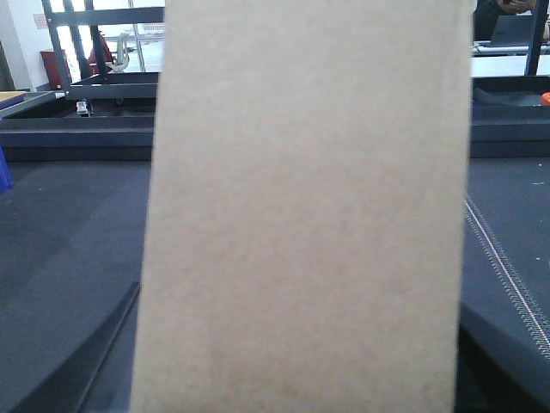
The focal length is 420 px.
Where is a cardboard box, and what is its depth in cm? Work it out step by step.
Position in the image: (309, 198)
Endpoints: (149, 197), (462, 215)
Apparent span = √((462 − 149)² + (215 − 197)²) = 314 px
Actual span ≈ 5.7 cm
Depth = focal length × actual span ÷ apparent span = 420 × 5.7 ÷ 314 = 7.6 cm
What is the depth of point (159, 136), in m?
0.079
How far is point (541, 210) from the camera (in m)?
0.715
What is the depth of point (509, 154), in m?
0.941
